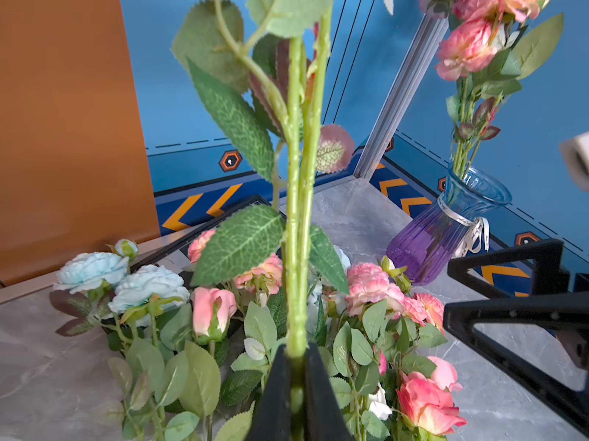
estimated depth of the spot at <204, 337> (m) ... 0.285
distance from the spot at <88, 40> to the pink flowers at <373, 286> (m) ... 0.410
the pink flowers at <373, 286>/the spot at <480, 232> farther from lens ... spot at <480, 232>
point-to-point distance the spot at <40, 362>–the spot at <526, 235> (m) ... 0.838
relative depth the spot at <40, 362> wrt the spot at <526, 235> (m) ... -0.234
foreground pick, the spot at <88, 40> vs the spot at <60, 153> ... spot at <88, 40>
